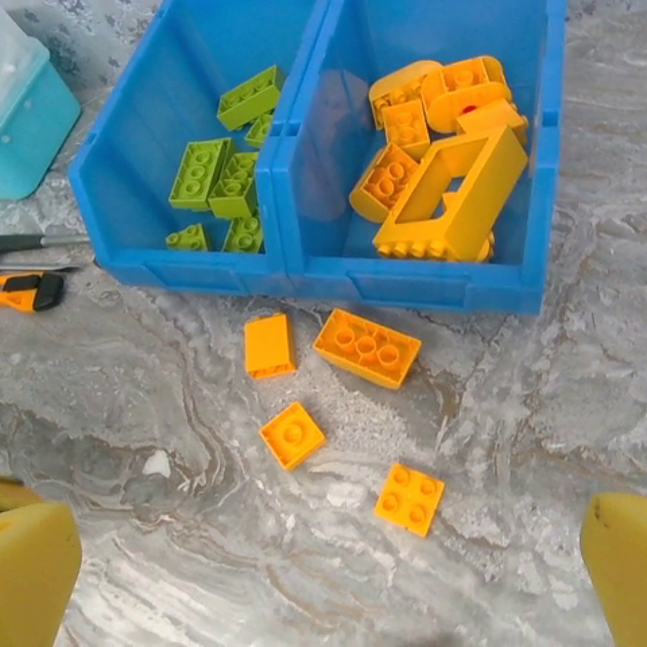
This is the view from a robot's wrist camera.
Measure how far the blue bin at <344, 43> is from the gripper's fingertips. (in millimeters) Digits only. 361
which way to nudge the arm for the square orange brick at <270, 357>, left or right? left
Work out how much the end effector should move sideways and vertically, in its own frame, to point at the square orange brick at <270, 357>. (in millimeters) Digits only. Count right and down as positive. [-37, 101]
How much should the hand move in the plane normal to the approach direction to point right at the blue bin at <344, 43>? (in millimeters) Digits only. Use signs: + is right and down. [15, -93]
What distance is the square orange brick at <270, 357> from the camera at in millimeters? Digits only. 358
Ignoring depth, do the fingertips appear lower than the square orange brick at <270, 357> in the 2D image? yes
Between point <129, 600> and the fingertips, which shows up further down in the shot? point <129, 600>
